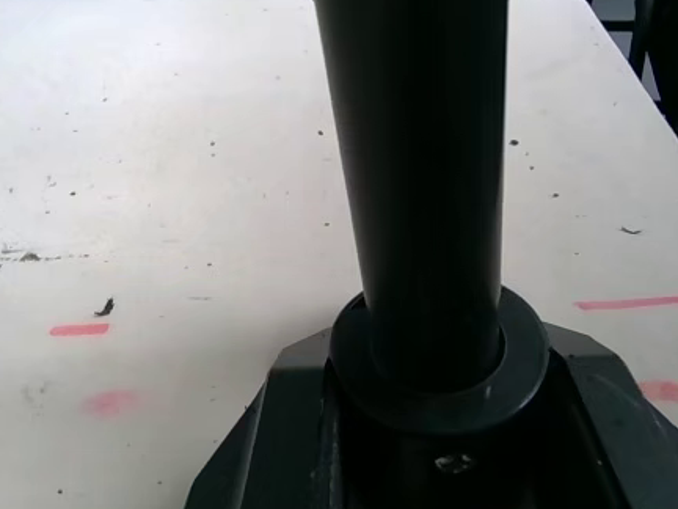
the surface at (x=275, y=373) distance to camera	7cm
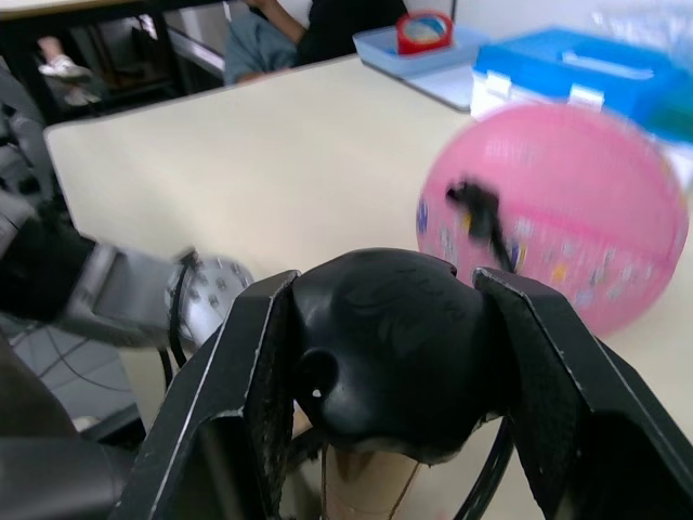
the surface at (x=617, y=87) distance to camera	47cm
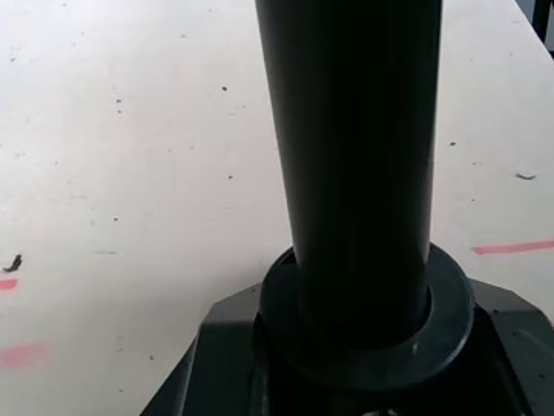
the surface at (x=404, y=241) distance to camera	7cm
